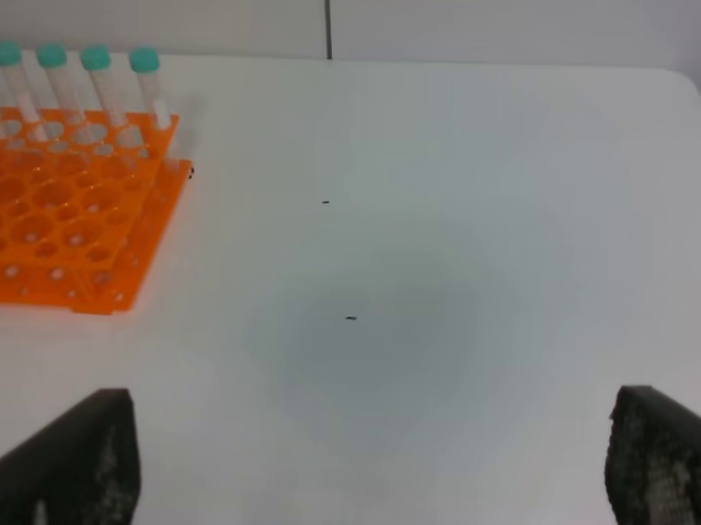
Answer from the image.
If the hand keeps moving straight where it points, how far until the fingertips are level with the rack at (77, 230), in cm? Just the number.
34.2
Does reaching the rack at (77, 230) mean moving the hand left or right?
left
